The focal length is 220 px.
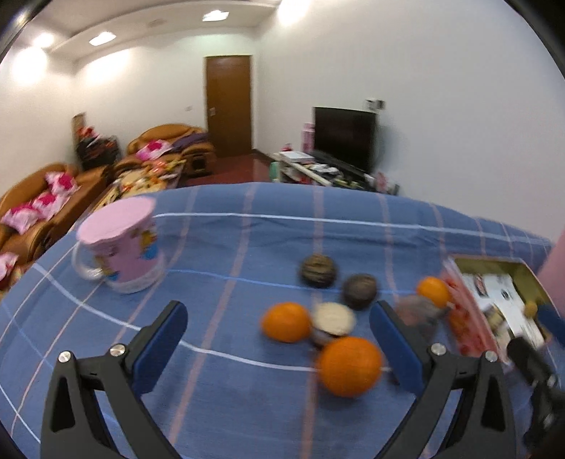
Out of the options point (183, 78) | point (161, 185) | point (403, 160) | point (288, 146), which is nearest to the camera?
point (403, 160)

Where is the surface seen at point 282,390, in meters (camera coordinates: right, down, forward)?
(0.001, 0.119, 0.133)

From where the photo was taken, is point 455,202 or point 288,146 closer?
point 455,202

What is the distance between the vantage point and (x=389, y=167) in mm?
1409

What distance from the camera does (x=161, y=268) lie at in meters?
0.235

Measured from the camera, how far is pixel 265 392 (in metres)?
0.130

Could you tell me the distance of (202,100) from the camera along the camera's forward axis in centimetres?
336.2

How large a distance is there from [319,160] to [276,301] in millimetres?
1884

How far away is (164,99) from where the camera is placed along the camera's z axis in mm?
3020

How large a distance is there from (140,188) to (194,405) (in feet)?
5.675

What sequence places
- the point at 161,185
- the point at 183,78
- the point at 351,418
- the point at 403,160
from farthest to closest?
the point at 183,78 → the point at 161,185 → the point at 403,160 → the point at 351,418

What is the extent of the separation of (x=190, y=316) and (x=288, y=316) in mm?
96

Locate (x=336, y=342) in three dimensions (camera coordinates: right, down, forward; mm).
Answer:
(39, 81, 140)

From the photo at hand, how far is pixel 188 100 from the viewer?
3244 millimetres

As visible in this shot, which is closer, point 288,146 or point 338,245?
point 338,245

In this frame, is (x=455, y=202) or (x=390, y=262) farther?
(x=455, y=202)

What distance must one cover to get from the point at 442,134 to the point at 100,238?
1.468 meters

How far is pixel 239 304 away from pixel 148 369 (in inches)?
5.77

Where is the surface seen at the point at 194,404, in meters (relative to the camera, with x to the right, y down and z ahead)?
(-0.063, 0.126, 0.113)

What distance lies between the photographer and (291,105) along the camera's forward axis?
255.9 cm

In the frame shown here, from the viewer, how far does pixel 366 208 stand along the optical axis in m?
0.277

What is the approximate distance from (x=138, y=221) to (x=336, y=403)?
239 mm

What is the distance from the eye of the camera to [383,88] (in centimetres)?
123.9
